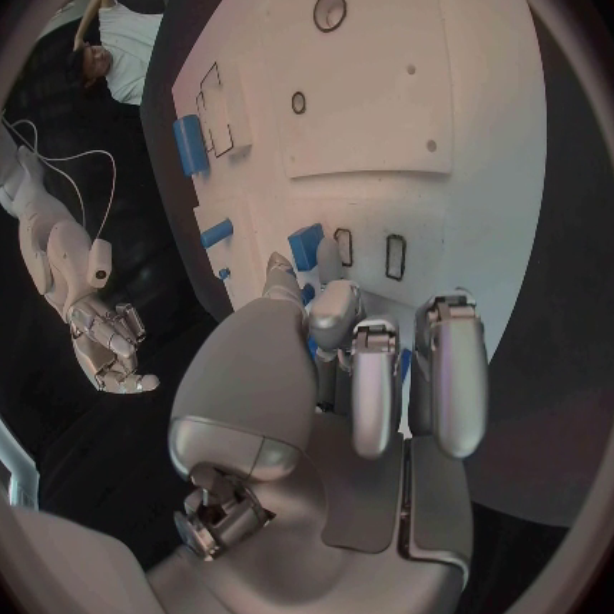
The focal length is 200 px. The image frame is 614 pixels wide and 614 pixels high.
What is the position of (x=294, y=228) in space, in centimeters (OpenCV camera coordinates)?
(-1.1, -5.4, 16.1)

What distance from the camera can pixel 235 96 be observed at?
0.123 metres

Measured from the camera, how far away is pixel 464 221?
81 millimetres

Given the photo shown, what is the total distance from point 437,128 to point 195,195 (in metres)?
0.355

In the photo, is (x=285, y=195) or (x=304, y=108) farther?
(x=285, y=195)

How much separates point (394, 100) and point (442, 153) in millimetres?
32

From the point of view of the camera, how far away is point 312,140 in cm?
10.9

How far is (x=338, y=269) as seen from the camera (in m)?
0.134

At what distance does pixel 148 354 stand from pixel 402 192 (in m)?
1.095

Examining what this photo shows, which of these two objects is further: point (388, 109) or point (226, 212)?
point (226, 212)

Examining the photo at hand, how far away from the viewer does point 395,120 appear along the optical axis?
2.92 inches

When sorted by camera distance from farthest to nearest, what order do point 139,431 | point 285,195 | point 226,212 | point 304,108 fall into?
point 139,431 > point 226,212 > point 285,195 > point 304,108

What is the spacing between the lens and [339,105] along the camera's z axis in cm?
8.7

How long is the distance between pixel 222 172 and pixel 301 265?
0.524 ft

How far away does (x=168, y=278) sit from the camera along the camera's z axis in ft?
2.419

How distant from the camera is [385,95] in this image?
0.070 meters

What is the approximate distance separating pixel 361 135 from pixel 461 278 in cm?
8.8

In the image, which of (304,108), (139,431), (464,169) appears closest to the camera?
(464,169)

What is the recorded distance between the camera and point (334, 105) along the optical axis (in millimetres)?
88

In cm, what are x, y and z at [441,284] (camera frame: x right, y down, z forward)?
(8.4, -1.1, 10.5)

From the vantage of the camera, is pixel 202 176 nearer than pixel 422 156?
No

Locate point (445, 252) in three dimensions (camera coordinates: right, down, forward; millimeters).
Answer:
(81, -25, 96)
